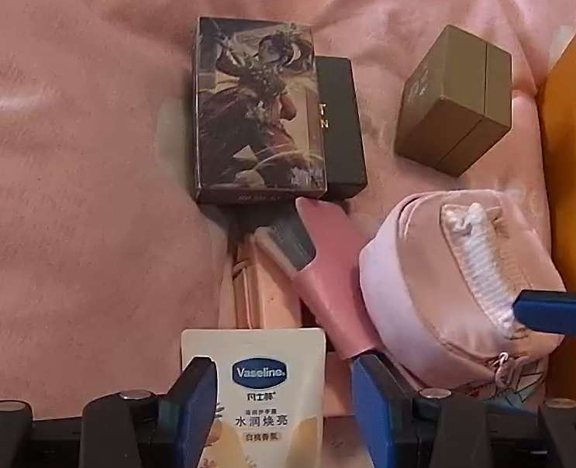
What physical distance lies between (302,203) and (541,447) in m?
0.177

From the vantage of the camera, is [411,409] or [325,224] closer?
[411,409]

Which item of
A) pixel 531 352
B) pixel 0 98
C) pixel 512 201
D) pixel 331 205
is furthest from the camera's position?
pixel 512 201

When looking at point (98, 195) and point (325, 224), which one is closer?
point (98, 195)

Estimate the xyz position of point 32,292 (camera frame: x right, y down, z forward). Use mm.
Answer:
(-75, 17, 158)

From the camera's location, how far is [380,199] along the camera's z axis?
1.025ft

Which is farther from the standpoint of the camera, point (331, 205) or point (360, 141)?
point (360, 141)

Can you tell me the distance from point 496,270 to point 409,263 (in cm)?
4.3

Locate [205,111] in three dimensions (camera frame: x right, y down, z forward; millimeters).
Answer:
(-37, -55, 253)

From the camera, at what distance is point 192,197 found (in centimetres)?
25.1

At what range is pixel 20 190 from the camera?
16.4 cm

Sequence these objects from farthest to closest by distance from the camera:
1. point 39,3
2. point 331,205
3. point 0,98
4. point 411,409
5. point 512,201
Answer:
point 512,201, point 331,205, point 39,3, point 0,98, point 411,409

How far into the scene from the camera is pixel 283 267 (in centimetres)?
24.8

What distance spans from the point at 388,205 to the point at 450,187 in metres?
0.046

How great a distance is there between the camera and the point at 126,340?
0.631 feet

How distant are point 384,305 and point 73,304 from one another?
0.115 meters

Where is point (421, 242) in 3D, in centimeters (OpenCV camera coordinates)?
(5.5, 0.4, 23.3)

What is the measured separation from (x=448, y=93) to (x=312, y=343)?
0.478 feet

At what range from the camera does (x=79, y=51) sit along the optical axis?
22.3 cm

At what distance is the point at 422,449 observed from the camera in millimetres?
99

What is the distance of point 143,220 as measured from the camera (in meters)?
0.209

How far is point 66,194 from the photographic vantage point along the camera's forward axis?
0.178 meters
